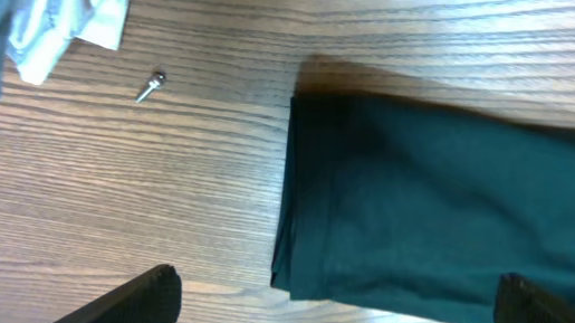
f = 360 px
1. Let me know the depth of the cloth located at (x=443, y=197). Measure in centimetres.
21.2 cm
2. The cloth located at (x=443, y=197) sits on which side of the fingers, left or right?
right
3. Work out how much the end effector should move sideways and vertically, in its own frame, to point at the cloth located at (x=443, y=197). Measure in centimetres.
right 6.1 cm / down 4.2 cm
